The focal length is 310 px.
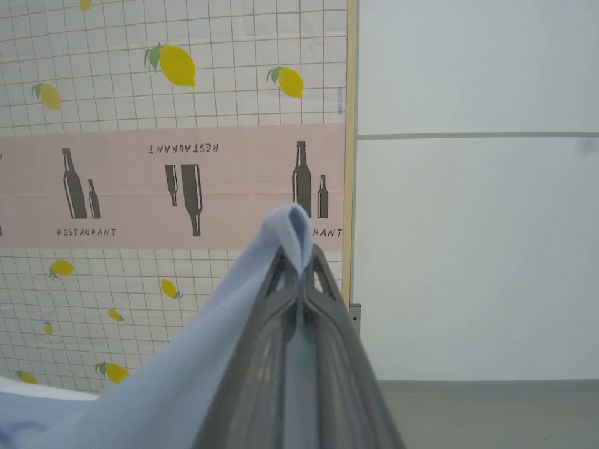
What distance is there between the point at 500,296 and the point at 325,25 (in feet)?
2.95

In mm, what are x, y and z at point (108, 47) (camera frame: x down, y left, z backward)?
(-403, 433, -663)

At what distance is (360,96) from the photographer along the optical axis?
822mm

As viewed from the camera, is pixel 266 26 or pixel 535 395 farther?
pixel 535 395

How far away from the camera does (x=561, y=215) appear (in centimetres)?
87.5

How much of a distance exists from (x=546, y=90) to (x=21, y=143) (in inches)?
53.58

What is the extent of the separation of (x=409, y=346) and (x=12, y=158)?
1.26 metres

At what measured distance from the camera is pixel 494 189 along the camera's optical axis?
0.87m

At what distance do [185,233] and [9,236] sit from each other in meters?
0.52

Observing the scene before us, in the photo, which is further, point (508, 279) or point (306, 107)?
point (508, 279)

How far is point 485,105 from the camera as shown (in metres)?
0.82

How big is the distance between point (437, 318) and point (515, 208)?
0.40 metres

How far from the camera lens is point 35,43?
66.4cm

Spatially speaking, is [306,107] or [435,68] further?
[435,68]

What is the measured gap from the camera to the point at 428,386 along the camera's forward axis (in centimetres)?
103.6

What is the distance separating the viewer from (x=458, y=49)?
0.79 meters

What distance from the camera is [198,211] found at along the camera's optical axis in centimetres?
75.0

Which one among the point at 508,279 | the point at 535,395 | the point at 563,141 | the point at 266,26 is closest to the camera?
the point at 266,26

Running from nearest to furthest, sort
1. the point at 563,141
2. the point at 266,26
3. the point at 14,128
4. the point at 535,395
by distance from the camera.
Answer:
the point at 266,26 → the point at 14,128 → the point at 563,141 → the point at 535,395

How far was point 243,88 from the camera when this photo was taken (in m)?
0.68

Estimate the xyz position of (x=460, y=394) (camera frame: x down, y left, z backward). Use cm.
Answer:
(57.3, -54.1, -103.8)

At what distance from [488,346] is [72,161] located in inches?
51.91

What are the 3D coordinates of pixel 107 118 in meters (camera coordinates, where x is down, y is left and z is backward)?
(-0.254, 0.458, -0.703)
